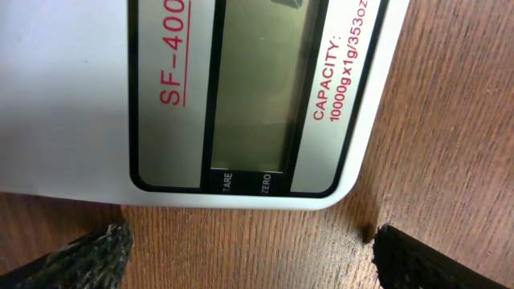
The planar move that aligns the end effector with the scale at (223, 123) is 7 millimeters left and 49 millimeters up.
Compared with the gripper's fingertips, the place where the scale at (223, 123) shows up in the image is higher.
